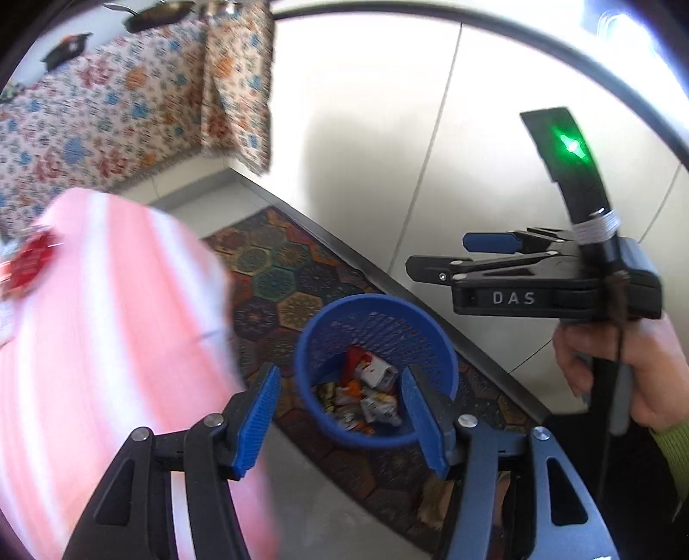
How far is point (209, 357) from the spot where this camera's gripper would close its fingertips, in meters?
0.075

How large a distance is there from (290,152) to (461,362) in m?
0.785

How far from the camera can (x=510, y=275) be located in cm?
9.8

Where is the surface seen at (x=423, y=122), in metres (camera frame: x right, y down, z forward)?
(0.155, -0.319, 0.387)

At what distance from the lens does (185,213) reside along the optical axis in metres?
0.934

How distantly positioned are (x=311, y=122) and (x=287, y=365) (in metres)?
0.619

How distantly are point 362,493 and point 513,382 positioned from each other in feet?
1.521

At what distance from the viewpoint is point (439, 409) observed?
0.078 m

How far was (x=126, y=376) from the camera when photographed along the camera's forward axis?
0.107m

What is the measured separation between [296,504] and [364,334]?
39.8cm

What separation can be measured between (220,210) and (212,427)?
3.529ft

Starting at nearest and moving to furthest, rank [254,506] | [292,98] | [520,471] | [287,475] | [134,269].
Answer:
[520,471]
[254,506]
[134,269]
[287,475]
[292,98]

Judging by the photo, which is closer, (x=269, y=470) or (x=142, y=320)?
(x=142, y=320)

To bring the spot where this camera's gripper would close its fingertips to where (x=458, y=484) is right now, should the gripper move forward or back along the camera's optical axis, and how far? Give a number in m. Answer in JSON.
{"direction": "back", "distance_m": 0.081}

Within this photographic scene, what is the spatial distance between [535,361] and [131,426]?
26.46 inches

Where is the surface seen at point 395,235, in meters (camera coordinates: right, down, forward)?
(0.132, -0.147, 0.603)

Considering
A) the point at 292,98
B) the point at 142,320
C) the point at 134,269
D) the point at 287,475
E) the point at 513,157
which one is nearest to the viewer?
the point at 142,320

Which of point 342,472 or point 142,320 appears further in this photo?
point 342,472

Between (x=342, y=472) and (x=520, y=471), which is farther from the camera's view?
(x=342, y=472)

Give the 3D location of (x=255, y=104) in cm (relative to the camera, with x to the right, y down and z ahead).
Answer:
(-25.4, -58.4, 60.8)

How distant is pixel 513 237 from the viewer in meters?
0.177

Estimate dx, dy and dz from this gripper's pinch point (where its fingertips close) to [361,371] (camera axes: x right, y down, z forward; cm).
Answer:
(4.7, 11.9, 40.2)

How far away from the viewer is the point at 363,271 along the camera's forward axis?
81.8 cm

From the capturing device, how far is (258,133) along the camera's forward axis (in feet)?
2.267

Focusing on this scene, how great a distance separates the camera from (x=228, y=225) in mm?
908

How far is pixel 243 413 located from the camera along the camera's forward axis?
79mm

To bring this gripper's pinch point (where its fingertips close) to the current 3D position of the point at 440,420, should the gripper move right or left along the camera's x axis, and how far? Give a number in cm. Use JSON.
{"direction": "right", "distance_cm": 3.2}
